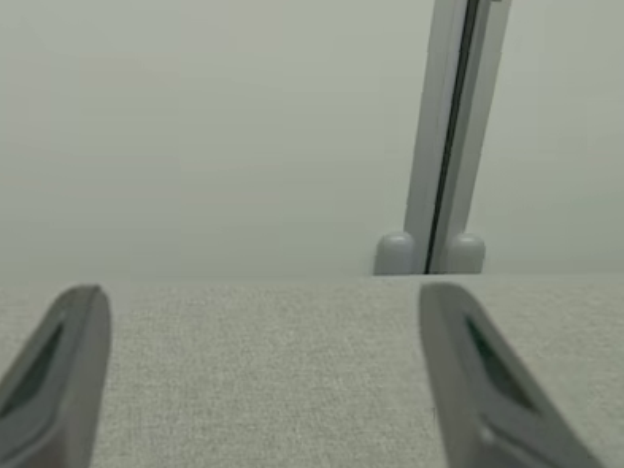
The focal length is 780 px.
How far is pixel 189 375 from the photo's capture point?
352 millimetres

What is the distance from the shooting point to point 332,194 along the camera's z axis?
0.780 metres

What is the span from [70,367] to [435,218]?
0.759m

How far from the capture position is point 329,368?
35.9 centimetres

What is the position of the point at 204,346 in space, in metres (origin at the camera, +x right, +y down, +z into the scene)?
(-0.052, 0.055, 0.374)

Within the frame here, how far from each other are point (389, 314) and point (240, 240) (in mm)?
394

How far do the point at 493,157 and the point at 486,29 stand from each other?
12.9 centimetres

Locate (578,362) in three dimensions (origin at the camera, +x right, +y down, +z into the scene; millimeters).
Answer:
(127, 61, 373)

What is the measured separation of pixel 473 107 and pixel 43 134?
1.331 feet

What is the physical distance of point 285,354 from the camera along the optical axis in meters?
0.371

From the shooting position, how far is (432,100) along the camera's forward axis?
74.9 centimetres

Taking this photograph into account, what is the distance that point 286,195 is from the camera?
0.773m

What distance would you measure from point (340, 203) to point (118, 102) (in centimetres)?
23.8

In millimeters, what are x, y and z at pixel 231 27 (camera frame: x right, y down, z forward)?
(-71, -182, 689)

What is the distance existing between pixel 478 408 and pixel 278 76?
0.655m

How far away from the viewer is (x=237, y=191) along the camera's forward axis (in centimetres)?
76.3

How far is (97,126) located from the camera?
2.339 ft

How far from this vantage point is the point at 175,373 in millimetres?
351
